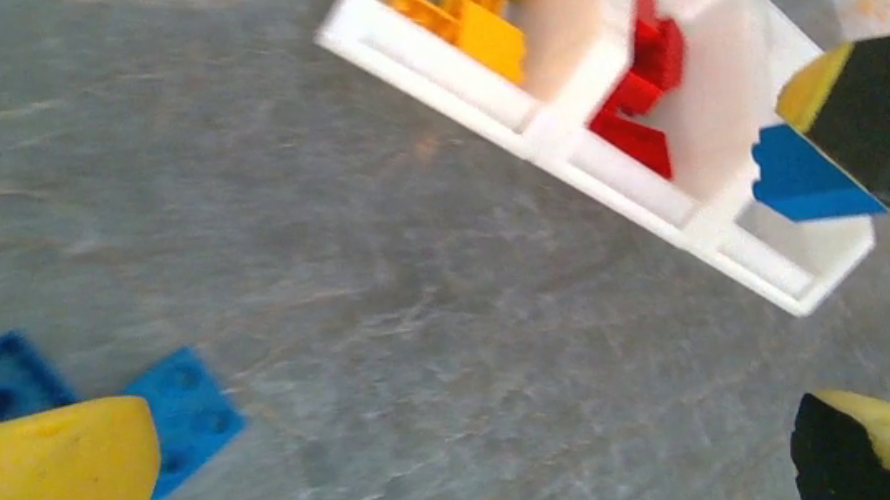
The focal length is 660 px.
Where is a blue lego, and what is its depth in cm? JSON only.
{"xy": [195, 417], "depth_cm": 19.2}
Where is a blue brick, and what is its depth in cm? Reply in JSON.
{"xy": [2, 382], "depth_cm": 18.5}
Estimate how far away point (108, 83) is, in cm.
24.7
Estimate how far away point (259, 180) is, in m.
0.270
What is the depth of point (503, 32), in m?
0.337
